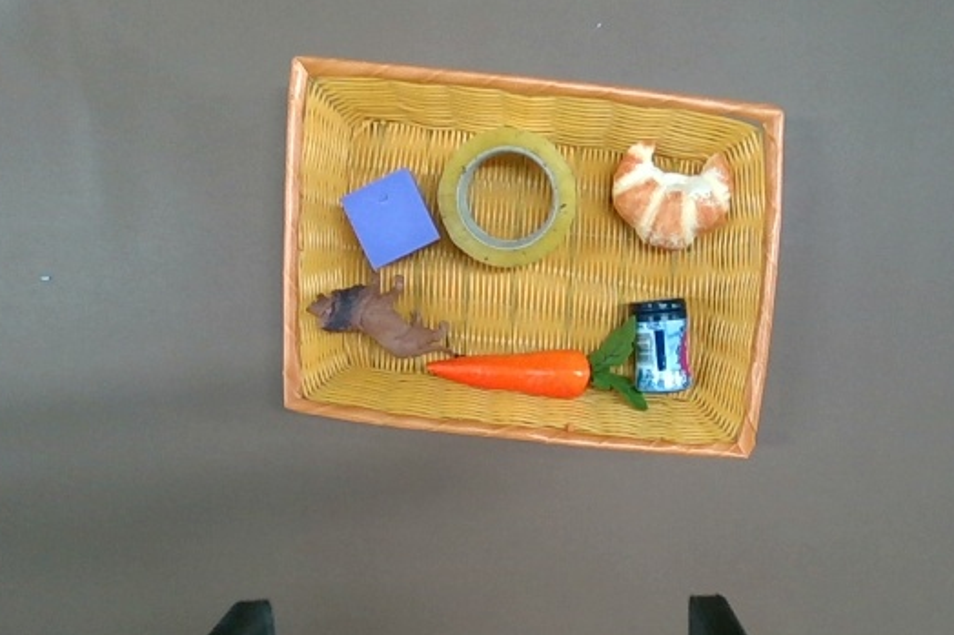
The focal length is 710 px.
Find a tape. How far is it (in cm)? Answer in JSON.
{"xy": [563, 202], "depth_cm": 58.7}
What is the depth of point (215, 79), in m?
0.611
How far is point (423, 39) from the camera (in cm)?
61.1
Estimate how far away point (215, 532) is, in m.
0.644
